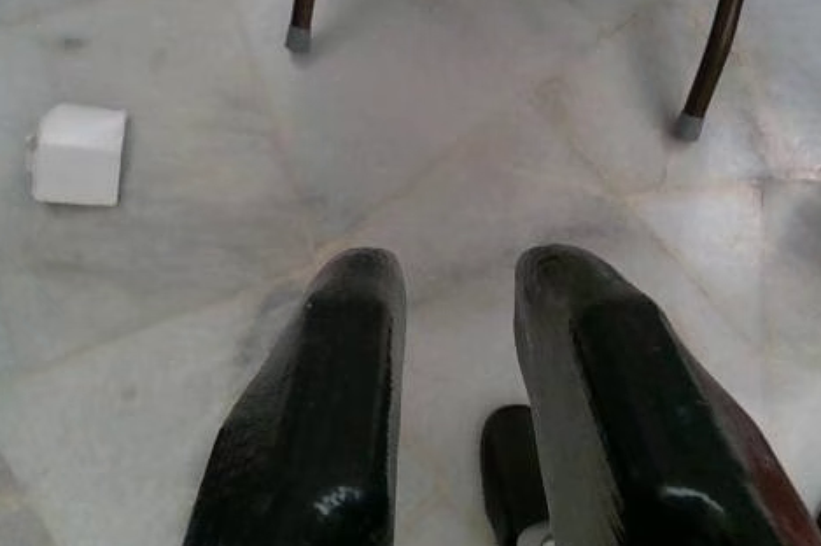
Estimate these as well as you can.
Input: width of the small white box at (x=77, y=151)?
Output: Best guess: 9.7cm.
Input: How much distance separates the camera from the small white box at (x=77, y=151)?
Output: 73.4cm, roughly.
